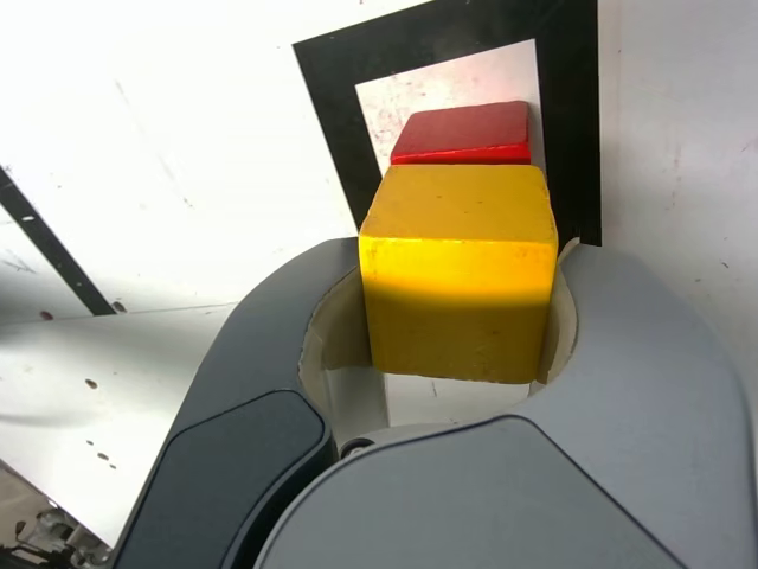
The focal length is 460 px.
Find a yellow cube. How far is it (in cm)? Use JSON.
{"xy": [458, 240], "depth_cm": 9.1}
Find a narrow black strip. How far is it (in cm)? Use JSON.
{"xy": [98, 305], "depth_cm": 27.7}
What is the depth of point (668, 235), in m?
0.173
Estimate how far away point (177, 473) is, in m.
0.065
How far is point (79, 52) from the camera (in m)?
0.180
